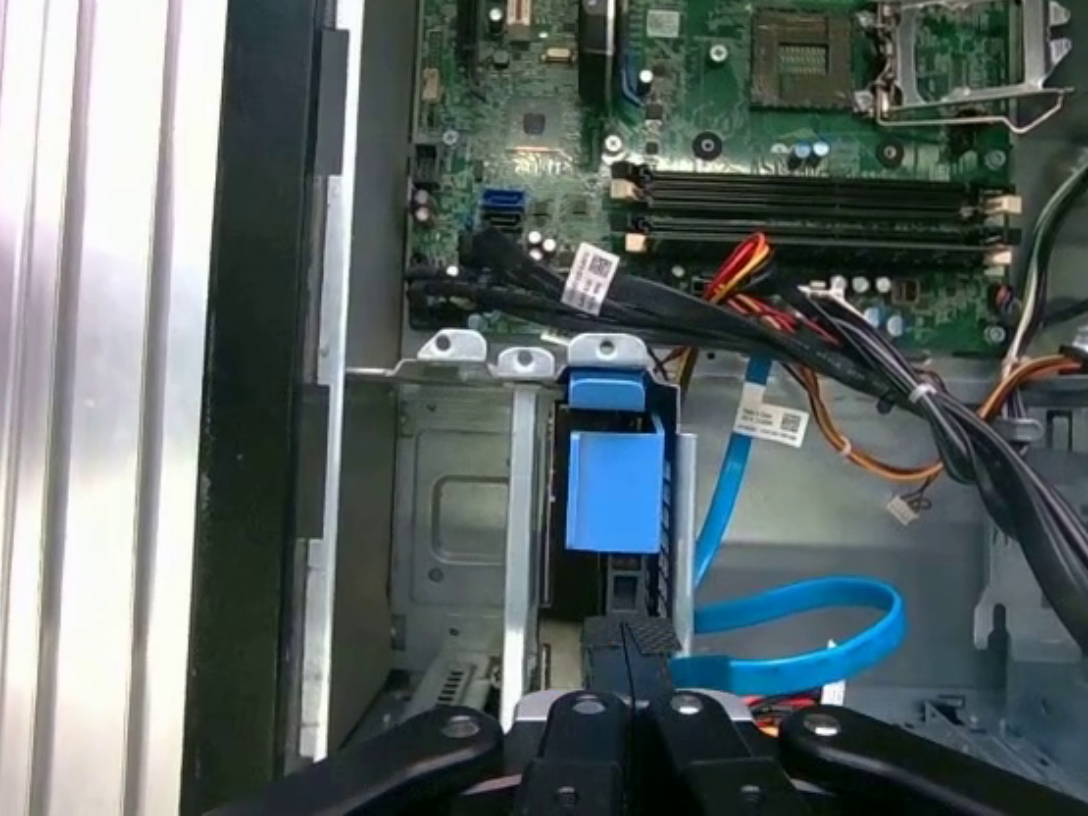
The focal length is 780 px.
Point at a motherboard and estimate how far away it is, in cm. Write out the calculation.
Pixel: (653, 51)
Opposite edges: (416, 97), (990, 115)
Size in pixels = sqrt((990 - 416)^2 + (115 - 97)^2) = 574 px
Actual size ≈ 23.2 cm
Distance = focal length * actual size / size in pixels = 780 * 23.2 / 574 = 31.5 cm
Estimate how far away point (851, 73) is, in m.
0.32
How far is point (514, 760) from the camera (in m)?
0.11
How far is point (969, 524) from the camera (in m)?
0.32
